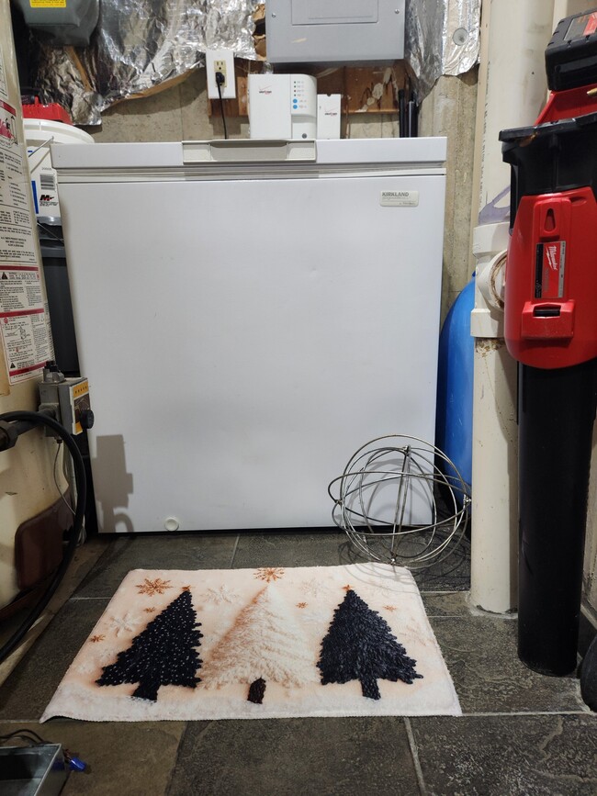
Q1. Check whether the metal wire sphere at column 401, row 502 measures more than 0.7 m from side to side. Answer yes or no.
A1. no

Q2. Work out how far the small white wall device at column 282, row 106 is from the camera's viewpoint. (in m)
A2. I'd say 1.77 m.

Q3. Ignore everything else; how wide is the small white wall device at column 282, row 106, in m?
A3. 0.20 m, roughly.

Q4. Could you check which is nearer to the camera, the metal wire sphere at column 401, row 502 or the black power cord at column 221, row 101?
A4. Looks like the metal wire sphere.

